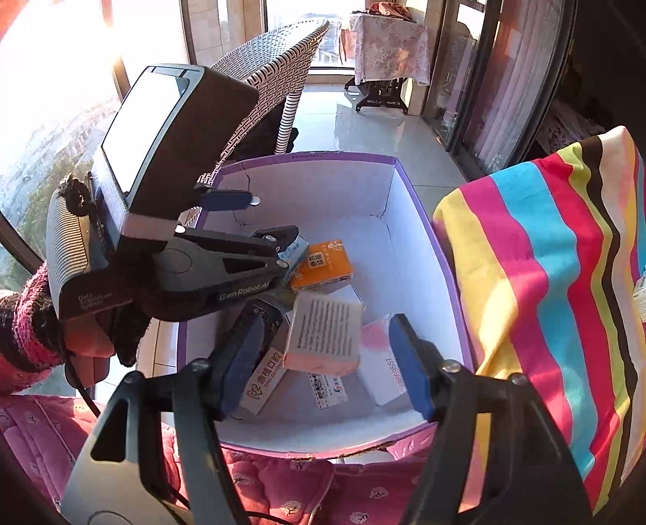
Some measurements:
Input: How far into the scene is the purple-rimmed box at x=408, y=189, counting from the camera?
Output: 11.0 inches
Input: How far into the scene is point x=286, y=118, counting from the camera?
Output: 17.2 inches
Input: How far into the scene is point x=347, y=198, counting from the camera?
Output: 14.2 inches
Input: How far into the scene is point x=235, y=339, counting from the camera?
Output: 3.6 inches
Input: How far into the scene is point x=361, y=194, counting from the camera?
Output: 13.9 inches
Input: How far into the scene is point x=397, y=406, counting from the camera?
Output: 8.9 inches
